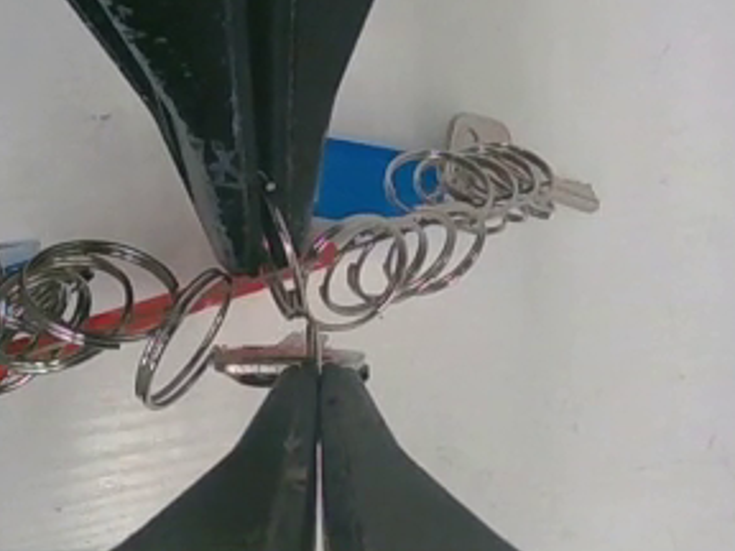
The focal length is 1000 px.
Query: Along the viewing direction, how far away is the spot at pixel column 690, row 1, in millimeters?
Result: 306 mm.
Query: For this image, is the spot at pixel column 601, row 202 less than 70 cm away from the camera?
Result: Yes.
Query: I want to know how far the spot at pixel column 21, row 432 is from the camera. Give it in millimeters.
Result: 254 mm.
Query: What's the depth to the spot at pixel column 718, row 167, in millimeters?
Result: 314 mm.
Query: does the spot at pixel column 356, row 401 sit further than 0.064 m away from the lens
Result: Yes.
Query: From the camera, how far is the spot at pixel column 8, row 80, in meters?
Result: 0.246 m.
